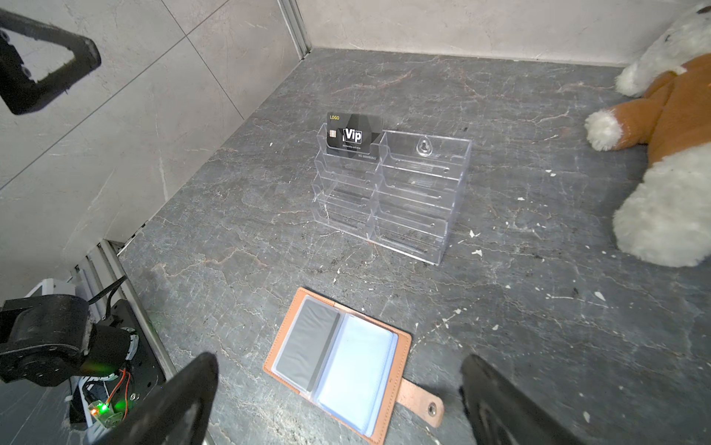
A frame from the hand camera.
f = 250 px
Prompt: How far does the dark grey credit card seen at (306, 347) sit from pixel (80, 313)?
Response: approximately 299 mm

Prompt: the depth at pixel (483, 188)?
Response: approximately 342 mm

Prompt: i need the depth for the dark grey credit card seen at (306, 347)
Response: approximately 305 mm

Prompt: Which one is more in the foreground, pixel (190, 338) or pixel (226, 125)?
Response: pixel (190, 338)

